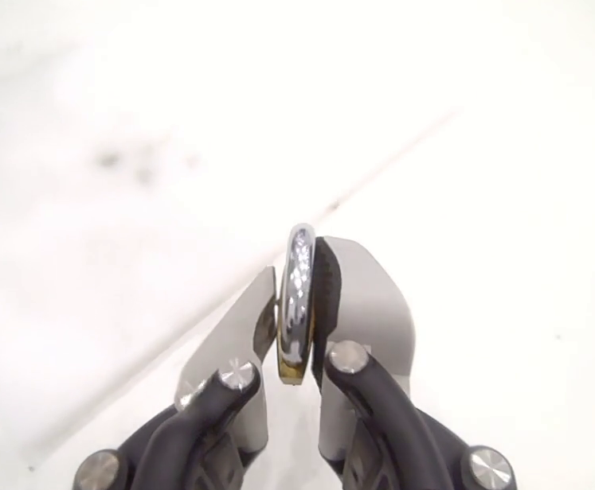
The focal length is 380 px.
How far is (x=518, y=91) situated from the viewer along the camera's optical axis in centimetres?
25.5

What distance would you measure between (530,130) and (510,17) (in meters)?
0.117

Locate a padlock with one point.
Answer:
[295, 302]

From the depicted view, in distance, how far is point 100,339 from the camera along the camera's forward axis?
17.7cm

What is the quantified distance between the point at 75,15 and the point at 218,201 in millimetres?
214

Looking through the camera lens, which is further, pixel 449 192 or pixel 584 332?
pixel 449 192

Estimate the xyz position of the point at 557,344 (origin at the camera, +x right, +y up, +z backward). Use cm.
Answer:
(12.4, -4.7, -17.5)

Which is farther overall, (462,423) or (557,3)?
(557,3)

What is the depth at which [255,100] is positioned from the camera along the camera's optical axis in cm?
25.0

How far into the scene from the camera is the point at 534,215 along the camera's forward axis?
0.209 metres

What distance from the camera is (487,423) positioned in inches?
6.25

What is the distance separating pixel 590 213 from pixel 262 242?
184 mm

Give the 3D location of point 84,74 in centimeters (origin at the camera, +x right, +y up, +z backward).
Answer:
(-14.4, 11.4, -26.5)

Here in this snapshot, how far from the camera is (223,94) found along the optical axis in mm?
253

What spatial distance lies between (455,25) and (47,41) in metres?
0.297

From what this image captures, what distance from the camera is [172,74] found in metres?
0.264

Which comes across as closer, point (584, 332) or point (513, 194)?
point (584, 332)

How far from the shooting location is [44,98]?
0.254m
